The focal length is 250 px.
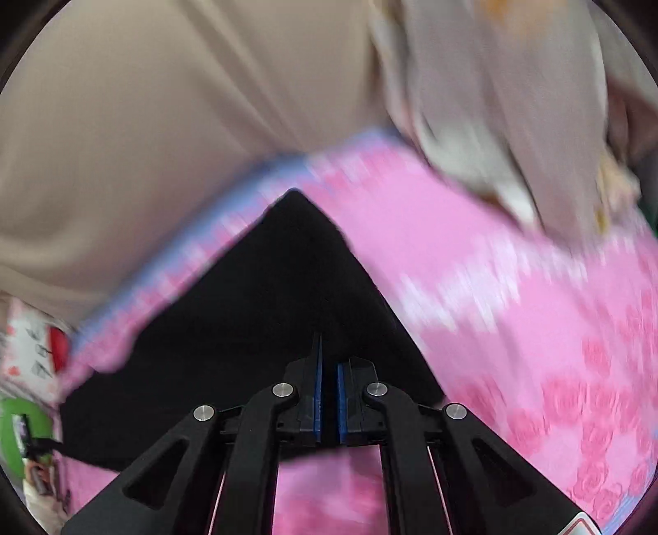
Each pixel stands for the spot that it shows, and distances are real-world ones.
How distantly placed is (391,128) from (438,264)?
0.307m

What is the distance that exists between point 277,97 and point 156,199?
0.929ft

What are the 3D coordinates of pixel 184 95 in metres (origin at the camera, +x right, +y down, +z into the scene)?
(-0.231, -0.286, 0.278)

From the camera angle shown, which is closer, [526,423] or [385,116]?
[526,423]

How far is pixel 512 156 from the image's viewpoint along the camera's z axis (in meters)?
0.219

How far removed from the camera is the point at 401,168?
35.6 cm

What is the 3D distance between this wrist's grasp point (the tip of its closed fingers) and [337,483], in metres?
0.118

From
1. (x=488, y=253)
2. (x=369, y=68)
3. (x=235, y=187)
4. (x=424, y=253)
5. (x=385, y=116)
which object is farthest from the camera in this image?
(x=235, y=187)

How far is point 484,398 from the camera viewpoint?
14.3cm

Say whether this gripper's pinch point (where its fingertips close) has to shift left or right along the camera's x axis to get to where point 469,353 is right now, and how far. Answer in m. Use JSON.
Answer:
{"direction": "right", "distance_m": 0.104}

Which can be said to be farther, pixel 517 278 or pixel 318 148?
pixel 318 148

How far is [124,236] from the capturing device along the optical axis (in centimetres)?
39.7

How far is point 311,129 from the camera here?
376 millimetres

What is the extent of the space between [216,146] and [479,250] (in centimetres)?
42.0

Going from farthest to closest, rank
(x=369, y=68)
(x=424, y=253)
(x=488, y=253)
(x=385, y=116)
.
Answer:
1. (x=385, y=116)
2. (x=369, y=68)
3. (x=424, y=253)
4. (x=488, y=253)

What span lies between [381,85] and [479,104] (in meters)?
0.194

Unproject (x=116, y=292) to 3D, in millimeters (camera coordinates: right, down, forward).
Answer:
(-598, 44, 527)

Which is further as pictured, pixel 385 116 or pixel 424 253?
pixel 385 116

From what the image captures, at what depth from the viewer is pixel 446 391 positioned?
0.159m

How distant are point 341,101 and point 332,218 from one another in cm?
20.5

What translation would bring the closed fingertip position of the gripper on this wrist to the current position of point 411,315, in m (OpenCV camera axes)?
(0.067, -0.003, 0.079)

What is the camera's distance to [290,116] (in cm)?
35.1

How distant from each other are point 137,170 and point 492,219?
1.762 ft

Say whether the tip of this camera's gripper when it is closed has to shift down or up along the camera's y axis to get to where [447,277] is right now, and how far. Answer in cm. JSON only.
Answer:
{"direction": "up", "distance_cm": 3.5}

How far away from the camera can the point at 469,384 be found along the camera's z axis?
15.4 cm

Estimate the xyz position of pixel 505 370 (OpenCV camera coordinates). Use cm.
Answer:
(12.9, 6.9, 14.8)

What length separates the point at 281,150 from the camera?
0.404m
